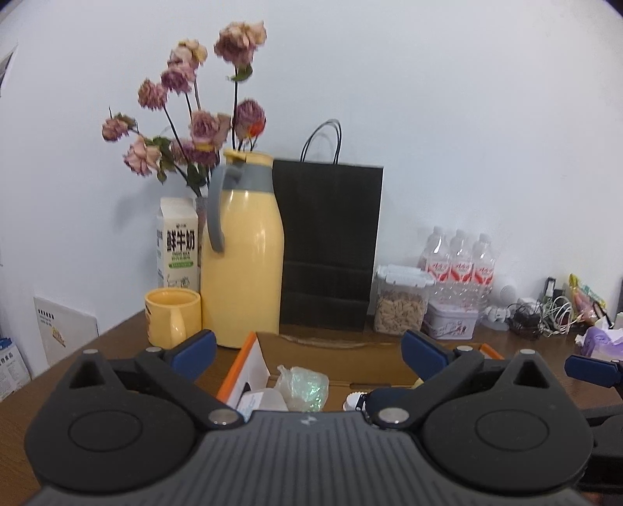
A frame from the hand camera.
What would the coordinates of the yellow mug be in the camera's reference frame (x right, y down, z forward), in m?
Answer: [-0.201, 0.072, 0.386]
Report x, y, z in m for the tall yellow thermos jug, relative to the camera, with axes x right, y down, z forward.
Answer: [-0.098, -0.041, 0.423]
